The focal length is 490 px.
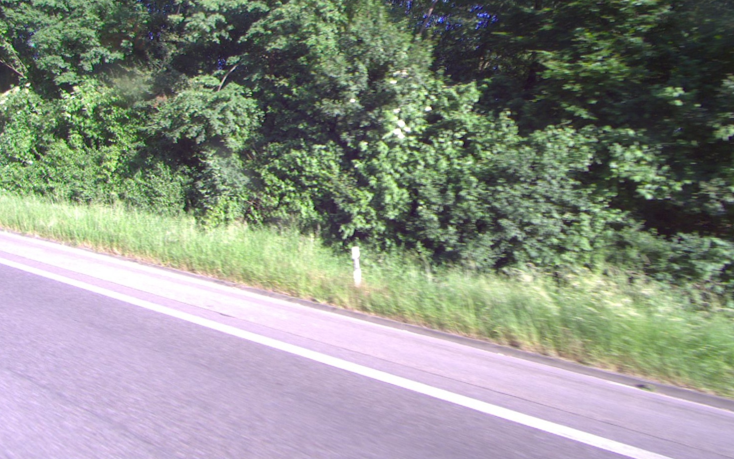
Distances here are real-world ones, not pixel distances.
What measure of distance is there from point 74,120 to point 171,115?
6.78m

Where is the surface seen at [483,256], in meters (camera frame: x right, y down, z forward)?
(2.56, 0.59, 11.09)

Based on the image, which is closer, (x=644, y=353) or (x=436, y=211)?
(x=644, y=353)

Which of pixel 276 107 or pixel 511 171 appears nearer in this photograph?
pixel 511 171

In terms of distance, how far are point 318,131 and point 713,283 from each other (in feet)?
32.3

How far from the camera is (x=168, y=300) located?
783 cm

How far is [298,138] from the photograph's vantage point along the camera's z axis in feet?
48.8

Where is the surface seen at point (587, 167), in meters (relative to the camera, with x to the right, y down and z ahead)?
(4.72, -1.28, 10.83)

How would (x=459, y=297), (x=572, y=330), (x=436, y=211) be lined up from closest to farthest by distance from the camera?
(x=572, y=330) → (x=459, y=297) → (x=436, y=211)

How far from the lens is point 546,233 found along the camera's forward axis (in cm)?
1120

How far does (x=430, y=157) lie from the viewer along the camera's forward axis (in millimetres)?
12155

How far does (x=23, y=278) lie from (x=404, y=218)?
8187 millimetres

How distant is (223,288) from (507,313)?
5.56 meters

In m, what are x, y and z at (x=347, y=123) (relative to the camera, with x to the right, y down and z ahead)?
(-0.55, -2.79, 13.46)

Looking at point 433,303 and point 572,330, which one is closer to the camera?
point 572,330

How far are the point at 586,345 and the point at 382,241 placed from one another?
648cm

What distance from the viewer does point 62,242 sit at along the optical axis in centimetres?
1358

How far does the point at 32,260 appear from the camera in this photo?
32.6 feet

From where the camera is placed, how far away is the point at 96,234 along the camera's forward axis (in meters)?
13.3

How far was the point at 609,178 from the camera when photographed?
34.8 ft

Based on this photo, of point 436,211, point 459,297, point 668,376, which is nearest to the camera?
point 668,376

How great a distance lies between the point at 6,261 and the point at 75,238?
4.08 m

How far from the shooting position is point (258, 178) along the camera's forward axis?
15118 millimetres
